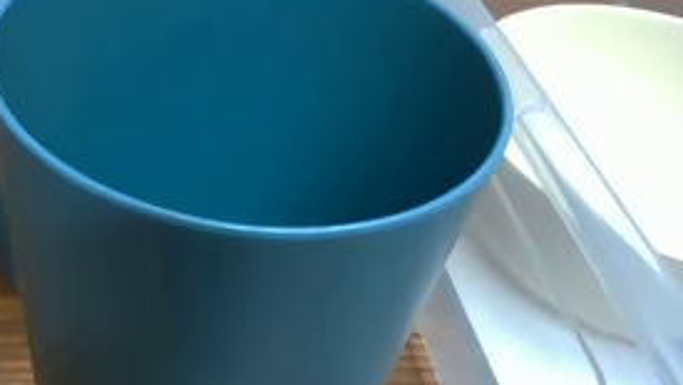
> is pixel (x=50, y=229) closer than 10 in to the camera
yes
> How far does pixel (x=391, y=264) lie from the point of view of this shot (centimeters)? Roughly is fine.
13 cm
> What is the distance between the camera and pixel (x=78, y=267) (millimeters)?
124 mm
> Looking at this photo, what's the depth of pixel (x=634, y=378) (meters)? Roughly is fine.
0.18 m
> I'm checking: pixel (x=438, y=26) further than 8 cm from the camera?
yes
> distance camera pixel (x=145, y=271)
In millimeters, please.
119 mm
